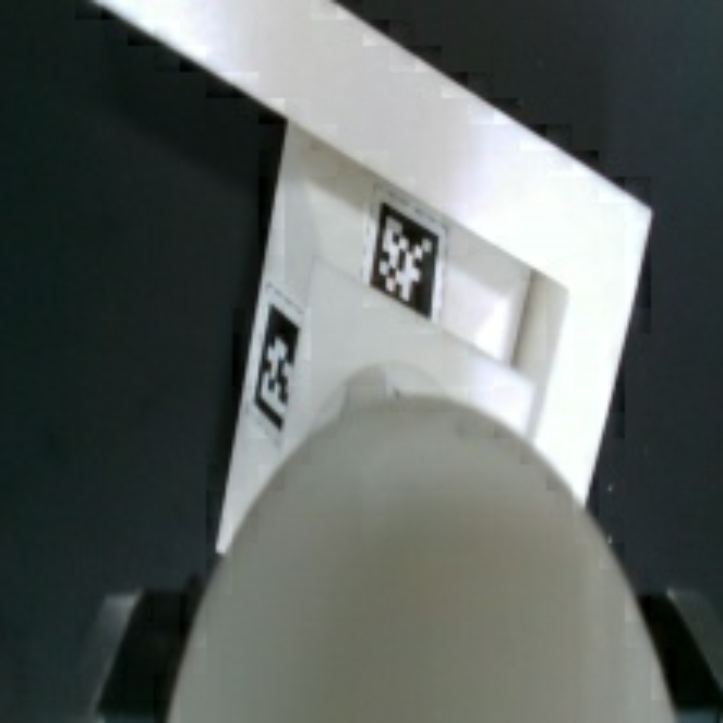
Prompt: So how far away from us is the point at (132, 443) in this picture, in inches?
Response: roughly 7.2 in

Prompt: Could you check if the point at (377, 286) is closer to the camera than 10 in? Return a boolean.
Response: true

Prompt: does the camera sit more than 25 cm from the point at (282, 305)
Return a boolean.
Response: false

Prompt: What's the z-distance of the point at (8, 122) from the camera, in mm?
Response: roughly 168 mm

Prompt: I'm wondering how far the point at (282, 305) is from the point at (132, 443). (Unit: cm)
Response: roughly 6.4 cm

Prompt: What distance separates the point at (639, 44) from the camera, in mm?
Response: roughly 178 mm

